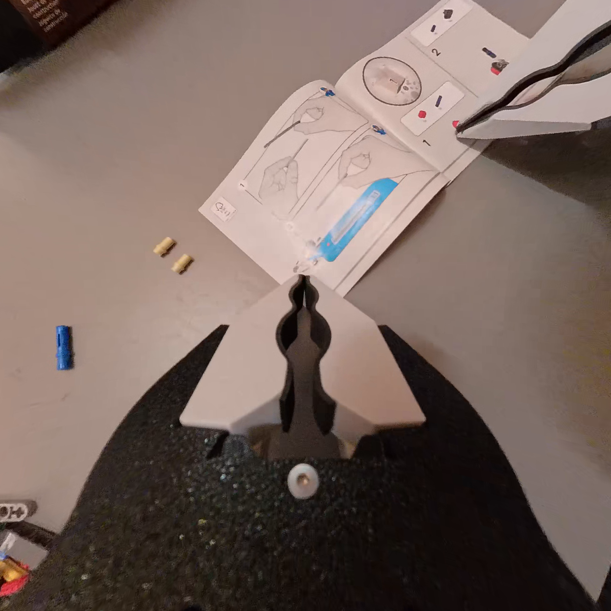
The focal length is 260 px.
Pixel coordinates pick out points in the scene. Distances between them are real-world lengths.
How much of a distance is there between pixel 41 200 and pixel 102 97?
0.081 metres

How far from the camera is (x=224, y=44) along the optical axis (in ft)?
0.603

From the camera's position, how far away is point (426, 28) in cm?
19.2

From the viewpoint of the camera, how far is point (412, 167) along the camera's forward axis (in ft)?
0.529

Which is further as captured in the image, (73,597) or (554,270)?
(554,270)

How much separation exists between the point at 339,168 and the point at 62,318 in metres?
0.188

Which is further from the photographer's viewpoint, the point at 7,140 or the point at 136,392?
the point at 7,140

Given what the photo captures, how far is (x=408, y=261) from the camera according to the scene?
0.519 ft

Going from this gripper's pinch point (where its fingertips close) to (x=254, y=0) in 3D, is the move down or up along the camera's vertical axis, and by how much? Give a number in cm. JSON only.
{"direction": "up", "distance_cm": 21.4}

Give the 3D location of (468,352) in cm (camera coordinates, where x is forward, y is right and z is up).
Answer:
(14.9, 9.5, -2.7)

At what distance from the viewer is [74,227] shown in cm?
15.5

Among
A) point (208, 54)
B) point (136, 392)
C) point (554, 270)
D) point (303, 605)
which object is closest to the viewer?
point (303, 605)

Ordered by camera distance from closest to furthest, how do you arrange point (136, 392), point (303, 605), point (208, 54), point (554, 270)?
point (303, 605) → point (136, 392) → point (554, 270) → point (208, 54)

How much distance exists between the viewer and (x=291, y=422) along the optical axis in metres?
0.138

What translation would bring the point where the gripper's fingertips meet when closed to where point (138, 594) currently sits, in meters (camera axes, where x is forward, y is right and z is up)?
(-0.115, -0.024, -0.057)

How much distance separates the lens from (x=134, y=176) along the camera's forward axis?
0.534ft

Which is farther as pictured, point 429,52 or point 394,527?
point 429,52

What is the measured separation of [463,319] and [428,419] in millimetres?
109

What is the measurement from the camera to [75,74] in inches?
6.89

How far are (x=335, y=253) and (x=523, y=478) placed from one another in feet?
0.521

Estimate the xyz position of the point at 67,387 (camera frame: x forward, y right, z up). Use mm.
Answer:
(138, -128, -44)

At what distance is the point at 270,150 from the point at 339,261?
0.089m

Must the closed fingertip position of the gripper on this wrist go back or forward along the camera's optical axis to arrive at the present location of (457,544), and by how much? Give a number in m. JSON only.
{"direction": "back", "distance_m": 0.110}

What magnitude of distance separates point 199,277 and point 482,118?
198 mm

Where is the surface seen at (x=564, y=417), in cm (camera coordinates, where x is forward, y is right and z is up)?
(14.3, 14.5, -6.3)

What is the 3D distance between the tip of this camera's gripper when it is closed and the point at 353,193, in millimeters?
65

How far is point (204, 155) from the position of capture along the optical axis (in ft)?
0.548
